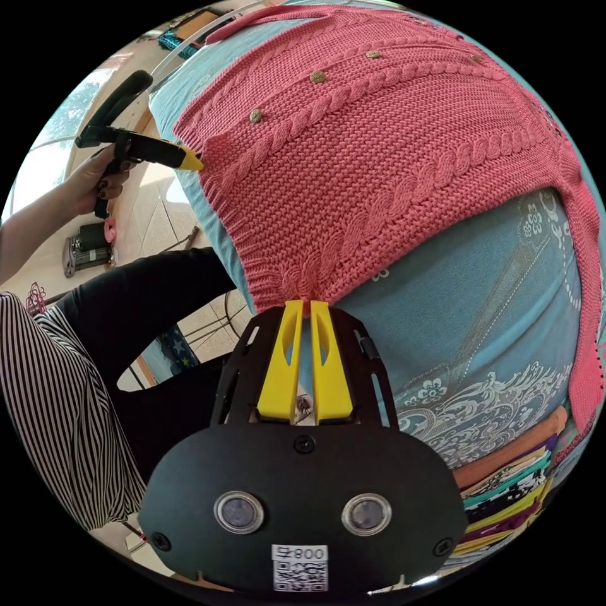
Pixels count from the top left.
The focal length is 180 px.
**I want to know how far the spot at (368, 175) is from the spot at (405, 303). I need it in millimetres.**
126

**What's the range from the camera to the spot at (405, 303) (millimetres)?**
164

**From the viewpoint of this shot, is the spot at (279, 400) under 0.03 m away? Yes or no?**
no

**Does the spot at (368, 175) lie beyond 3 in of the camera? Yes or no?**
yes

